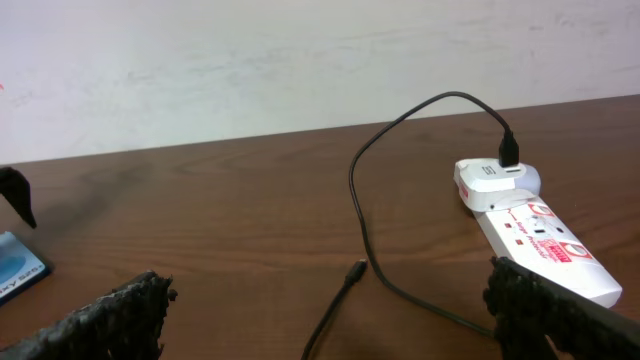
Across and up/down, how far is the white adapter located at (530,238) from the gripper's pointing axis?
Right by 18.5 centimetres, then down by 9.3 centimetres
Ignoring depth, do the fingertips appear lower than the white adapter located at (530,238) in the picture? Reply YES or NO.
YES
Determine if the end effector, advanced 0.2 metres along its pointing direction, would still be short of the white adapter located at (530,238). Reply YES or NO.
NO
